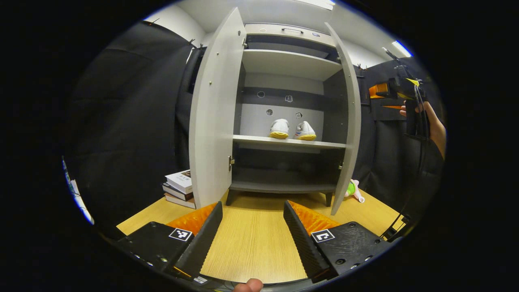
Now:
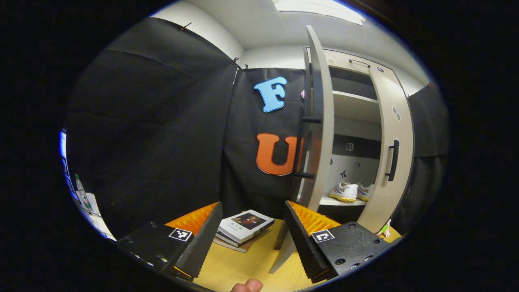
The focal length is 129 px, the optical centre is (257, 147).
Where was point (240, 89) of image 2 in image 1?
[193, 64]
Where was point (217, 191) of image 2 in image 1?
[174, 157]
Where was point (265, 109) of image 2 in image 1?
hidden
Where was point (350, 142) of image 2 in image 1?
[288, 94]
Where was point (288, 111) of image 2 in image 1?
hidden
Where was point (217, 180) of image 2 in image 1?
[173, 146]
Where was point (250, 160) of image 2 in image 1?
hidden
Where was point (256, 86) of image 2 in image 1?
hidden
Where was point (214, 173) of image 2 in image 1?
[170, 140]
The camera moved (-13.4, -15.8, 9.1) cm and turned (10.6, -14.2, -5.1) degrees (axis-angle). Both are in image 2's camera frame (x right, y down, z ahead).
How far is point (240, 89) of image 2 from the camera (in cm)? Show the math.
Match in image 1: (193, 64)
Lens distortion: too large to triangulate
Estimated depth ≈ 99.1 cm
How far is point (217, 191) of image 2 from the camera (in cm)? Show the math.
Match in image 1: (174, 157)
Lens distortion: too large to triangulate
Estimated depth ≈ 87.7 cm
